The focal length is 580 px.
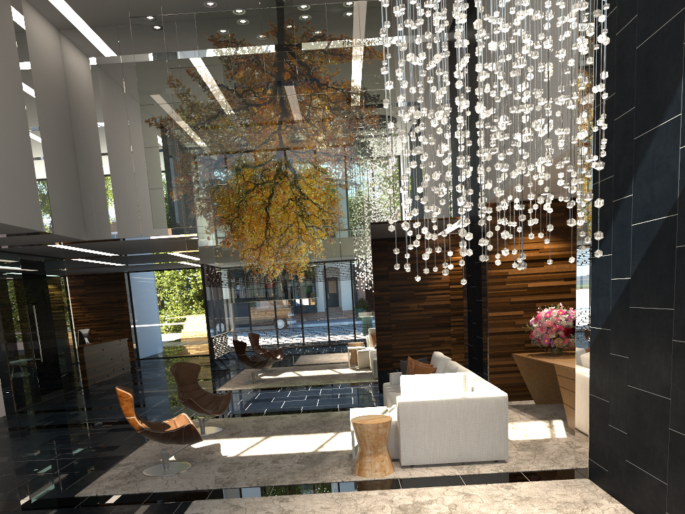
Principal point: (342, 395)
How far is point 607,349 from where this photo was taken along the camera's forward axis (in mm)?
4442

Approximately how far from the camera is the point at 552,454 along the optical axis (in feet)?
18.8

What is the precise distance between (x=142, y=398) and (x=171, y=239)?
2.99 meters

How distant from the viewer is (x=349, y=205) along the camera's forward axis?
27.5ft

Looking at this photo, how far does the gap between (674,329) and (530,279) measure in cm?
476

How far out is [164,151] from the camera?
325 inches

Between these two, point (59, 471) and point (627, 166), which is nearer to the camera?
point (627, 166)

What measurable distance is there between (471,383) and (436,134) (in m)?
5.27

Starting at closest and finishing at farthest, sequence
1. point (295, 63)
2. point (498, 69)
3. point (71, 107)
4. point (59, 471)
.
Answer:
point (498, 69) → point (59, 471) → point (295, 63) → point (71, 107)

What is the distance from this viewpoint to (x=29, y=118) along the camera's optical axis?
7825 mm

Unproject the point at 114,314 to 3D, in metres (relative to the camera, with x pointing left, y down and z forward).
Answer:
(7.25, -2.56, 18.30)

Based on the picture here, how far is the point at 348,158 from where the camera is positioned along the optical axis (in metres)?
8.26

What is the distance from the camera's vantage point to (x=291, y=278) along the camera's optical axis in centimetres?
856

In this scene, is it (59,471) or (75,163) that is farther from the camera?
(75,163)

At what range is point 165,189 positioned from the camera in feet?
27.4

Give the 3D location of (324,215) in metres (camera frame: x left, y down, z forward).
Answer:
(0.26, -2.62, 8.40)

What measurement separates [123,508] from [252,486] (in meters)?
1.12

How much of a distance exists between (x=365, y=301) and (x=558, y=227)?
313 cm

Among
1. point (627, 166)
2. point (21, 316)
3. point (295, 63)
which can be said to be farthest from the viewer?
point (21, 316)

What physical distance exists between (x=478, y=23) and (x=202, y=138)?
20.6ft

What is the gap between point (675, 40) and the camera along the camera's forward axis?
3331mm

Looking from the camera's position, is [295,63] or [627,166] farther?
[295,63]

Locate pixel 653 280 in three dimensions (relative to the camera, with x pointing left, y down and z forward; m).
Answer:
(-2.01, -0.74, 3.72)
